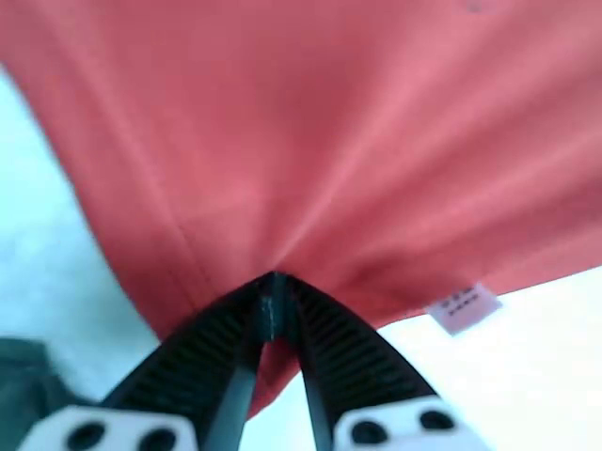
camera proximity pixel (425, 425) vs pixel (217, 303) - pixel (425, 425)
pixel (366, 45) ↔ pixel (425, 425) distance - 8.3 cm
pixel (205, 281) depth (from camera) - 12.3 cm
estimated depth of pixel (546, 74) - 11.5 cm
